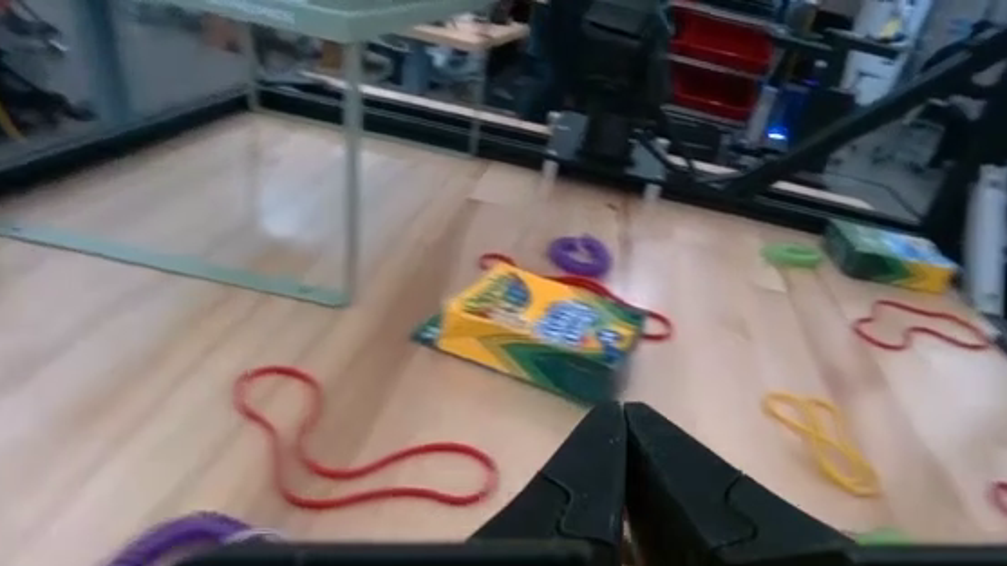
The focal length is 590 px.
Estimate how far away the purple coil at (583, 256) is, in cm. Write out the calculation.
Real span ≈ 4.7 cm
Edge pixels: (550, 256), (610, 256)
Apparent span = 610 - 550 = 60 px
Depth = focal length × real span / apparent span = 590 × 4.7 / 60 = 46.2 cm
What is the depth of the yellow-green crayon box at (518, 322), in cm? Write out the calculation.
Real span ≈ 9.8 cm
Edge pixels: (454, 298), (626, 362)
Apparent span = √((626 - 454)² + (362 - 298)²) = 184 px
Depth = focal length × real span / apparent span = 590 × 9.8 / 184 = 31.4 cm
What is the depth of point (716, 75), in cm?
358.0
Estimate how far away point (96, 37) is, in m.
2.195
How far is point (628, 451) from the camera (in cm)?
8.8
